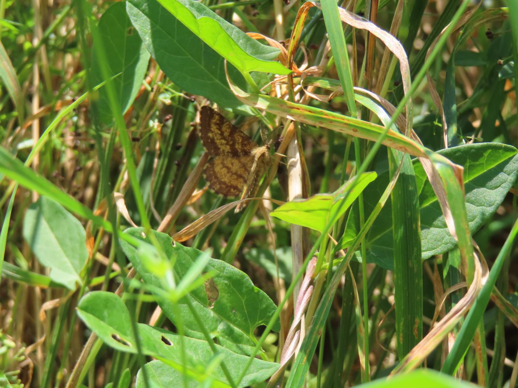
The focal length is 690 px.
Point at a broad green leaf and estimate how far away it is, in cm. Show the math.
Location: (212, 313)
Edges: (125, 232), (278, 330)
Size in the image = sqrt((278 - 125)^2 + (330 - 232)^2) = 182 px
True size: about 3.4 cm
Distance from the camera = focal length * true size / size in the image = 690 * 3.4 / 182 = 12.9 cm
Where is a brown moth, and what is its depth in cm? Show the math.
Location: (231, 157)
Edges: (205, 106), (251, 196)
Size in the image = sqrt((251 - 205)^2 + (196 - 106)^2) = 101 px
True size: about 2.3 cm
Distance from the camera = focal length * true size / size in the image = 690 * 2.3 / 101 = 15.7 cm
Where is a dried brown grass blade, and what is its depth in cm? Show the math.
Location: (210, 219)
Edges: (172, 237), (281, 201)
Size in the image = sqrt((281 - 172)^2 + (237 - 201)^2) = 115 px
True size: about 2.4 cm
Distance from the camera = focal length * true size / size in the image = 690 * 2.4 / 115 = 14.4 cm
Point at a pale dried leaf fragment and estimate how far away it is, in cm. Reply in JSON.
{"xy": [123, 208], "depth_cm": 15.5}
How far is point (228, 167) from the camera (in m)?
0.153
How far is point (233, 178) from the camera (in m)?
0.154
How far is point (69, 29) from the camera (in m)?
0.206
